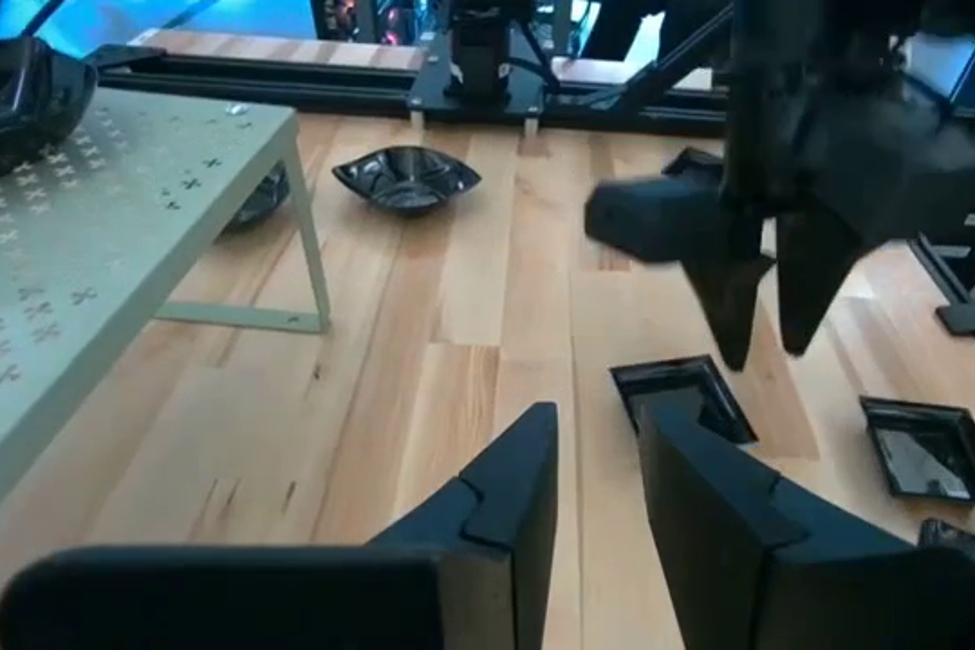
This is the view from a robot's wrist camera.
Horizontally in the image, the glossy black mini shaped plate at (407, 179) is, relative to the square plate at (683, 380), to the left.
In image terms, the vertical direction the glossy black mini shaped plate at (407, 179) must move to reach the square plate at (683, 380) is down.
